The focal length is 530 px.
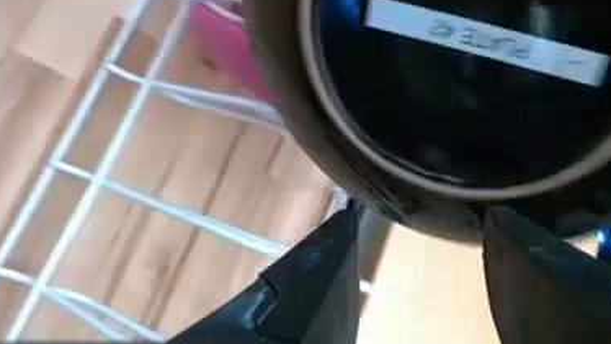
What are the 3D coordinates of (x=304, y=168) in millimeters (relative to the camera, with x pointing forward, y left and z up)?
(511, -1, 4)

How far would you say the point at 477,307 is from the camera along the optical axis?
78.7 centimetres

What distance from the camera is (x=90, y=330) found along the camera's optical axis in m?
0.397

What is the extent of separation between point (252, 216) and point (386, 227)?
0.198 m

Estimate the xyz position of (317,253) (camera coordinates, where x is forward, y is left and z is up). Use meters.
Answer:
(0.080, -0.002, -0.012)

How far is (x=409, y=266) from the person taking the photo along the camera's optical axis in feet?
2.144

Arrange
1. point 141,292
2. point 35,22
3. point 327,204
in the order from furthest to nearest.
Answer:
point 327,204, point 141,292, point 35,22

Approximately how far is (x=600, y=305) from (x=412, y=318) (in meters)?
0.646

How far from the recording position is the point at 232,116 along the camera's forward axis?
0.449m

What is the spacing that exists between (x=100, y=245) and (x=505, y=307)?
35.1cm

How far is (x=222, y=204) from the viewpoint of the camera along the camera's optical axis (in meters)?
0.455

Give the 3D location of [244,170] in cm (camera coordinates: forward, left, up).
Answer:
(46.5, 5.1, 0.2)

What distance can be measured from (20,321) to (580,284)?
1.239ft

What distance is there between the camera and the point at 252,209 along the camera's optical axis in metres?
0.477

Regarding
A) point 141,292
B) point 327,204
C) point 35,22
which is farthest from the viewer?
point 327,204

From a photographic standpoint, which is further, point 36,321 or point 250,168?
point 250,168

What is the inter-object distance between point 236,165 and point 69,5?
0.569 feet

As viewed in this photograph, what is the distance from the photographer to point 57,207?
0.370 meters

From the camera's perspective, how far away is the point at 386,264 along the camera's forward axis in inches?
24.54

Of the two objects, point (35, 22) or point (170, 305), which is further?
point (170, 305)

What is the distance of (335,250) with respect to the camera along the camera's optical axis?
81 millimetres

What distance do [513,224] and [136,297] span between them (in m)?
0.375
